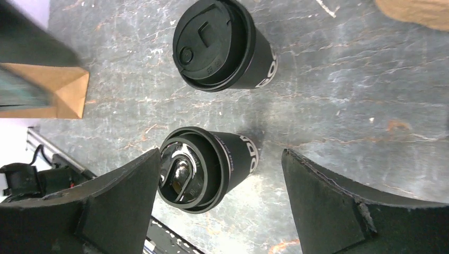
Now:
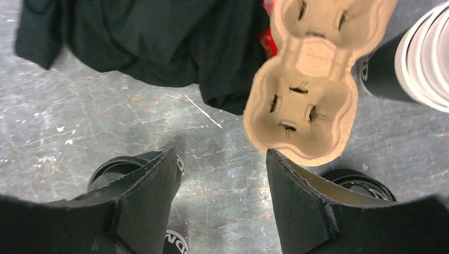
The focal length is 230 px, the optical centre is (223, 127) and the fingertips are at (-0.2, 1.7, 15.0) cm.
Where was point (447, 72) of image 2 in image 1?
out of view
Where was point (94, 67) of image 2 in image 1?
out of view
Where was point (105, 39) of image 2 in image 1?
out of view
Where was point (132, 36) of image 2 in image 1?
out of view
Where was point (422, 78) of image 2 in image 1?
out of view
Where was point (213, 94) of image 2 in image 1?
out of view
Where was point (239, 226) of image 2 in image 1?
[326, 148]
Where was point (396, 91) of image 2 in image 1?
out of view
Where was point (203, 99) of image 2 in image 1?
out of view
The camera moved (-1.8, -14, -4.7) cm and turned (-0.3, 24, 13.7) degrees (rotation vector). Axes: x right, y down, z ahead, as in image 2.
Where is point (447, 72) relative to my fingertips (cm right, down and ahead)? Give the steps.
Match in image 1: out of view, so can't triangulate
Depth ~ 15.5 cm
Right of the camera ~ 15.3 cm
Down from the camera ~ -3.8 cm
From the fingertips = (right, down, depth) - fingertips = (15.3, -3.8, 15.5) - (-0.2, 1.7, 15.0) = (15.5, -5.5, 0.5) cm
If I closed now, would that point be between the fingertips? no
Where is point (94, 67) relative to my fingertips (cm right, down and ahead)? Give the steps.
Match in image 1: out of view, so can't triangulate
Depth ~ 31.3 cm
Right of the camera ~ -17.7 cm
Down from the camera ~ -8.3 cm
From the fingertips = (right, down, depth) - fingertips = (-17.7, -8.3, 31.3) - (-0.2, 1.7, 15.0) = (-17.5, -10.0, 16.3) cm
If I closed now, would that point be between the fingertips? no
